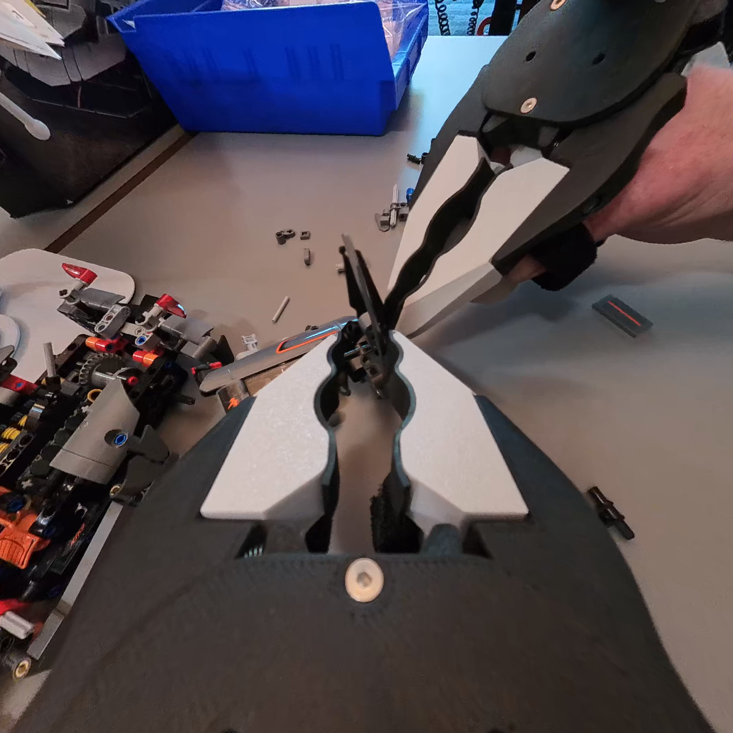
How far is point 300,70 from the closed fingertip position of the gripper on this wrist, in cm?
32.8

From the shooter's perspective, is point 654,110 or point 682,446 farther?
point 682,446

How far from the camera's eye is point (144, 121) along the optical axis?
0.376 metres

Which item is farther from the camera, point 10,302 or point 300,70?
point 300,70

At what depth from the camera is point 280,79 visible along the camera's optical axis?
0.319m

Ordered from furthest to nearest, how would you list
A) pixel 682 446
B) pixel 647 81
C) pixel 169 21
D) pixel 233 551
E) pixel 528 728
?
1. pixel 169 21
2. pixel 682 446
3. pixel 647 81
4. pixel 233 551
5. pixel 528 728

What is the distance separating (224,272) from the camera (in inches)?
10.34

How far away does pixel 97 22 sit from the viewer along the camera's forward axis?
316 mm

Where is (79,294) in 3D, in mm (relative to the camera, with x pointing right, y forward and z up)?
(-178, 191, 45)

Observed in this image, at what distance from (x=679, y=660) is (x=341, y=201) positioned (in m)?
0.359

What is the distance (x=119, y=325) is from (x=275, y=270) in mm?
116

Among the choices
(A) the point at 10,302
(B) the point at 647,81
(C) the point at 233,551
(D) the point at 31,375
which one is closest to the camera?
(C) the point at 233,551

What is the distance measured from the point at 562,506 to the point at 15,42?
1.072 ft

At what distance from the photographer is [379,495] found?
0.164 meters

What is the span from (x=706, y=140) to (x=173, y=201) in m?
0.400

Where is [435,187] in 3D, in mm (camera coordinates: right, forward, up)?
(35, 154, 90)

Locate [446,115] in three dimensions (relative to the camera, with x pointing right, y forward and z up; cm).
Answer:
(9.4, 35.9, 29.3)

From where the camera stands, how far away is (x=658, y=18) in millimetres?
98

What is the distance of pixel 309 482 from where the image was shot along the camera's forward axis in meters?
0.068

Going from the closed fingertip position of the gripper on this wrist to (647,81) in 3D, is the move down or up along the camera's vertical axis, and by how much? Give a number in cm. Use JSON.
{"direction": "up", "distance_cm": 7.6}

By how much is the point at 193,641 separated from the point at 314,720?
19 mm

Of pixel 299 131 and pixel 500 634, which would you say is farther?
pixel 299 131

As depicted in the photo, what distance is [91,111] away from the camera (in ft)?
1.079

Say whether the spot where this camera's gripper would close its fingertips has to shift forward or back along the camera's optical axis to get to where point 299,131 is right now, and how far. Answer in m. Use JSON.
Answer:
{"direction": "forward", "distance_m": 0.212}

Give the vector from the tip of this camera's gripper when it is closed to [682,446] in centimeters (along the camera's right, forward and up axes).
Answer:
(16.7, 1.1, -5.8)

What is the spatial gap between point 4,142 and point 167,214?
0.463 ft

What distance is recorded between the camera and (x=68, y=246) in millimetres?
301
